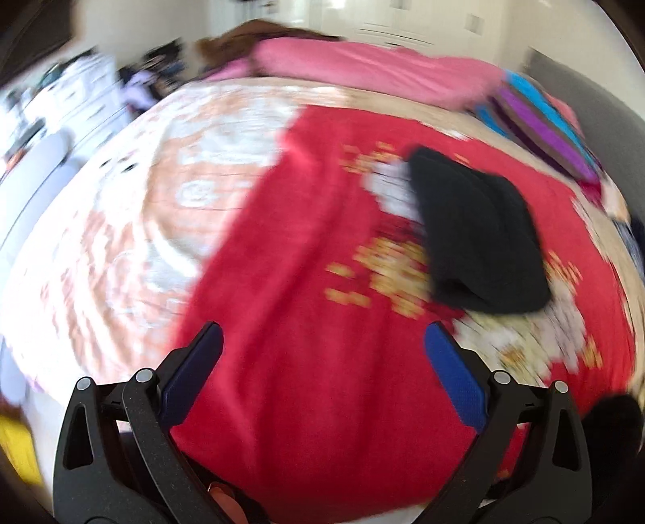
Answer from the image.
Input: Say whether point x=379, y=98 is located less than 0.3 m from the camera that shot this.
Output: no
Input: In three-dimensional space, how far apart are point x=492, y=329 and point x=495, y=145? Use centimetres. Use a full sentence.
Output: Going straight from point x=492, y=329 to point x=495, y=145 covers 64 cm.
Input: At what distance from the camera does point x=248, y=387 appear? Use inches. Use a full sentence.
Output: Relative to the camera, point x=248, y=387 sits at a depth of 7 in.
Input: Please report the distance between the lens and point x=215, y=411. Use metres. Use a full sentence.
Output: The z-distance from the camera to point x=215, y=411 is 0.16 m.
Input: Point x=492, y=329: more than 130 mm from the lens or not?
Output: yes
